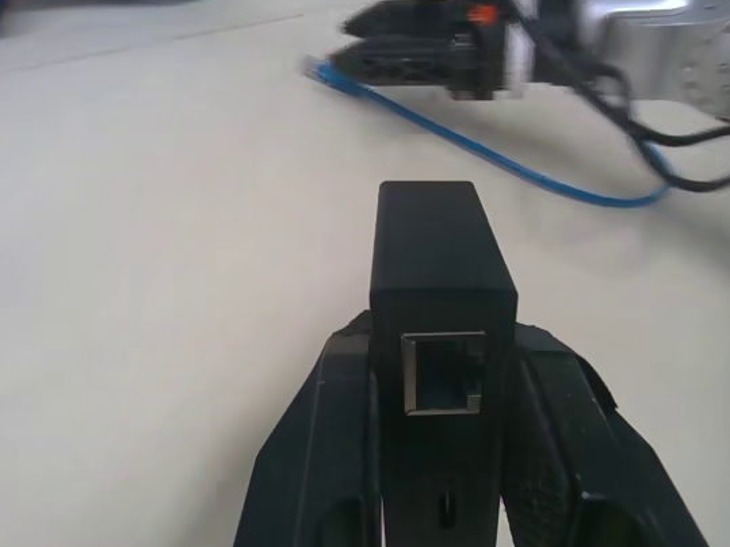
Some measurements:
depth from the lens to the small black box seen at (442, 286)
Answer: about 2.8 inches
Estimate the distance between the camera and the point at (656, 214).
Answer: about 12.4 inches
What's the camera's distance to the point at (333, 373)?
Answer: about 3.0 inches
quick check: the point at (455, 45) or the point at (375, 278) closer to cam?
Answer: the point at (375, 278)
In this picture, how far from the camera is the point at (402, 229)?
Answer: about 3.5 inches
